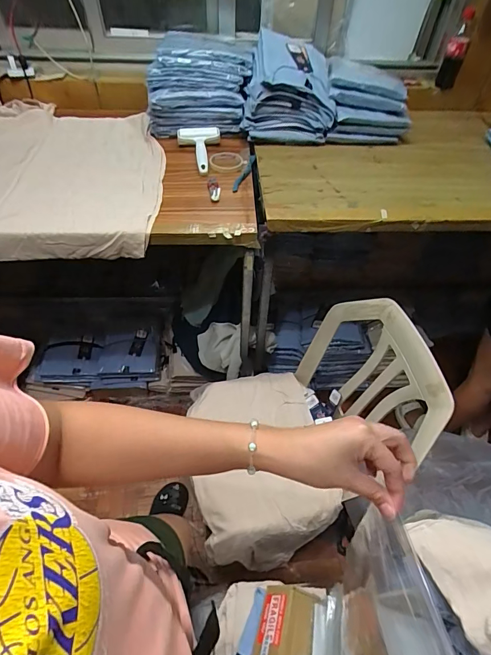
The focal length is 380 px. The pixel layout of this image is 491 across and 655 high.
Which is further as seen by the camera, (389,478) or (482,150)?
(482,150)

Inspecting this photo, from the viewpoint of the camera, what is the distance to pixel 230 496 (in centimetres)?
88.7

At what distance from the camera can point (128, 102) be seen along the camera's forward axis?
1.332m

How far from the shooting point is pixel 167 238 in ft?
2.717

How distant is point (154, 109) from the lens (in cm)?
101.9

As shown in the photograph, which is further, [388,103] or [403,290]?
[403,290]

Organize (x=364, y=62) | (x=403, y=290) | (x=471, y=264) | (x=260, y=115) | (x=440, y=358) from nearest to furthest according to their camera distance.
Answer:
(x=260, y=115), (x=364, y=62), (x=471, y=264), (x=403, y=290), (x=440, y=358)

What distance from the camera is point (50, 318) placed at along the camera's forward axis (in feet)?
5.425

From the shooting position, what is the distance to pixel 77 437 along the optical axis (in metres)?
0.332

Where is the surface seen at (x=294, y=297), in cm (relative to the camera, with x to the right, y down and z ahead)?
(19.1, -11.7, 147.1)

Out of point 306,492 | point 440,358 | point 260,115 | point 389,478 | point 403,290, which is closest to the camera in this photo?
point 389,478

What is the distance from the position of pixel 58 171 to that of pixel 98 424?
33.40 inches

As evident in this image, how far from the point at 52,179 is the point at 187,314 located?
605 millimetres

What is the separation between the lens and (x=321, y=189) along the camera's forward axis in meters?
0.910

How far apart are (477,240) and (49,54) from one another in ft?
4.980

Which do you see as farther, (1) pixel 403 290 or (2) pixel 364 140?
(1) pixel 403 290

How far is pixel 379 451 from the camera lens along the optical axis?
0.321m

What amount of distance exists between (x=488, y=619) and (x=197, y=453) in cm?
46.2

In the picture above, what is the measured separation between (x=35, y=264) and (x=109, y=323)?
1.266 ft

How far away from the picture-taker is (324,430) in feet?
1.113

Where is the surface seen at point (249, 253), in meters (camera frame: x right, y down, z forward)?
(0.010, -0.171, 0.866)

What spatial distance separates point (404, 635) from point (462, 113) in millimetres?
1475

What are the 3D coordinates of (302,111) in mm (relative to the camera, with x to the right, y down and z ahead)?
(153, -582, 1015)
